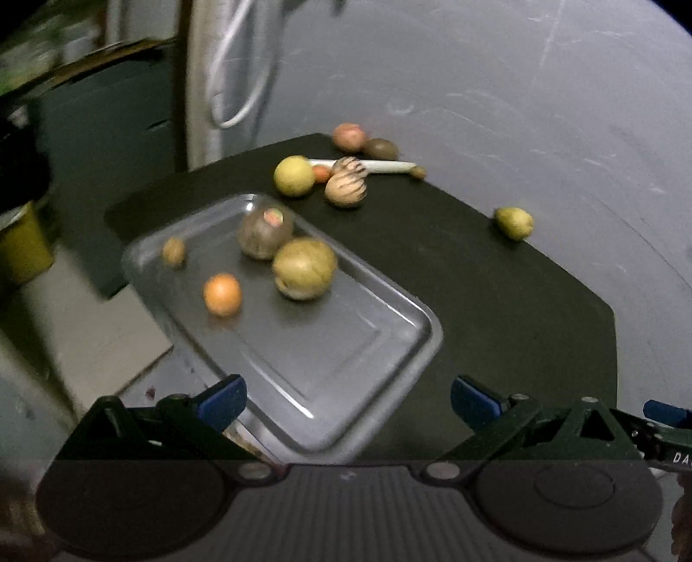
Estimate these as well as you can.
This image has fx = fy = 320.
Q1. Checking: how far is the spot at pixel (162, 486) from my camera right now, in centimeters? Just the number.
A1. 4.7

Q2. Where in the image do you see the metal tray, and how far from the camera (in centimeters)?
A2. (346, 372), 27.5 centimeters

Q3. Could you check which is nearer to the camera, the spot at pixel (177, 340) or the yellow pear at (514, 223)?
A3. spot at pixel (177, 340)

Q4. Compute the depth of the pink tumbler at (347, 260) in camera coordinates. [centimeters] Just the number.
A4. not in frame

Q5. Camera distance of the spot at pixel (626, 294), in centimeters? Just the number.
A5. 43.9

